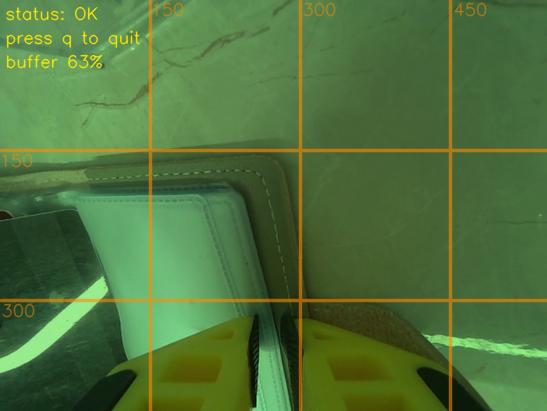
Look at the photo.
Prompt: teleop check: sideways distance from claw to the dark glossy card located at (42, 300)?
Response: Left 3.0 inches.

